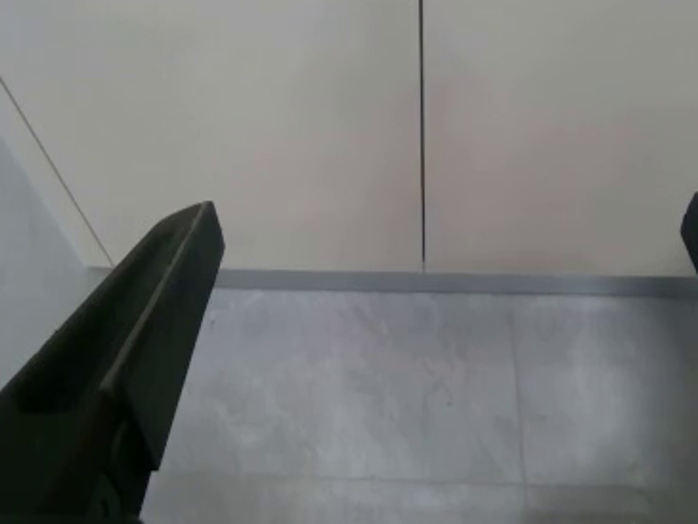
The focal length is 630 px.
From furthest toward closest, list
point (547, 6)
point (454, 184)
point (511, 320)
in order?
point (511, 320) → point (454, 184) → point (547, 6)

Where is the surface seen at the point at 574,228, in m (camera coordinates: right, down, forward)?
(0.278, -0.041, 0.734)

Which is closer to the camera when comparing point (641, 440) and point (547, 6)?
point (547, 6)

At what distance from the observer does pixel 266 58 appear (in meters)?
0.593

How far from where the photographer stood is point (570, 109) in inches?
23.57

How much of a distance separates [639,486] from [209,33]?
0.715 meters

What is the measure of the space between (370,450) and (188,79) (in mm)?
503

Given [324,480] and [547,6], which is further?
[324,480]

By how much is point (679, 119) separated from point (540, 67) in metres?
0.161

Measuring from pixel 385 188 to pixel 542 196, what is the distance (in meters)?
0.181

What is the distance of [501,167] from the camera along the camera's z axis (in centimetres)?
66.9

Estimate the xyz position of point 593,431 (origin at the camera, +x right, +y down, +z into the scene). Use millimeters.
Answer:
(325, 224, 795)

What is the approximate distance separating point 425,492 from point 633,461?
270mm

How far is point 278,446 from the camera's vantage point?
0.831 metres

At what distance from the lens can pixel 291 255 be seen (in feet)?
2.704

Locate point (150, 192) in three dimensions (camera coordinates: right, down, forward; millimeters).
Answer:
(-232, -83, 757)

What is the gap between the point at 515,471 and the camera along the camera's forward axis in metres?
0.776

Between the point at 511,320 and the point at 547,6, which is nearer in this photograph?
the point at 547,6

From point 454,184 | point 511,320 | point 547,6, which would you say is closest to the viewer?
point 547,6

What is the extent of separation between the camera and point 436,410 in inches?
33.11

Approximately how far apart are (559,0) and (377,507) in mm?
603

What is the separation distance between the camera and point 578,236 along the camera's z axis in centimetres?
74.3

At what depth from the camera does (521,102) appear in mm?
598
